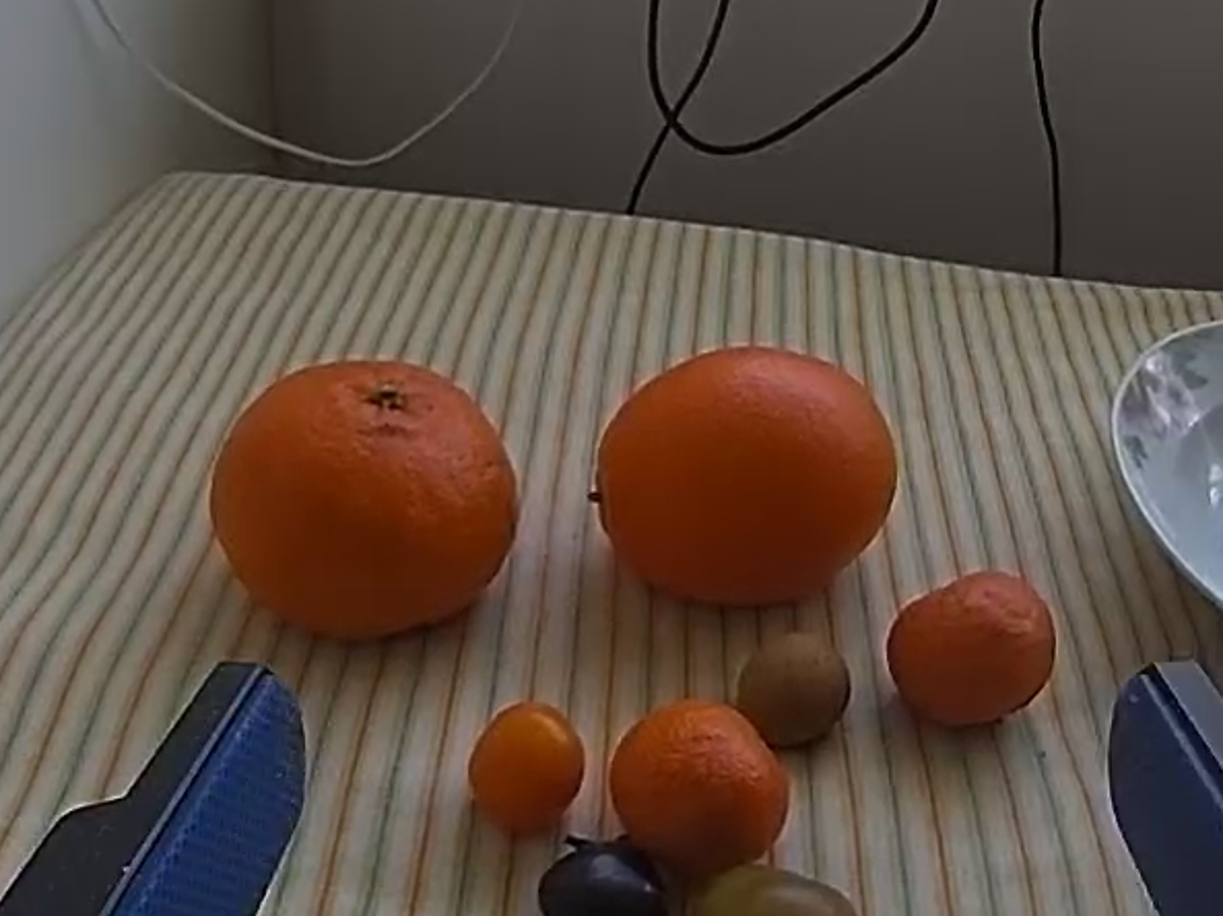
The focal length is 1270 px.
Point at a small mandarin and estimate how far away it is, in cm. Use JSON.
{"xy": [972, 644], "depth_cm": 27.1}
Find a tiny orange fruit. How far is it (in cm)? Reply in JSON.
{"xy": [522, 762], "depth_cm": 24.2}
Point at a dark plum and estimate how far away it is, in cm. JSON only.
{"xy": [605, 892], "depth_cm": 22.3}
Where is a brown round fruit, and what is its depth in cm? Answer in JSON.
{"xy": [790, 685], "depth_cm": 27.4}
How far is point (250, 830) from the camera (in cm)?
9.8
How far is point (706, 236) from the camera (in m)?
0.47
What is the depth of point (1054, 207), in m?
0.62
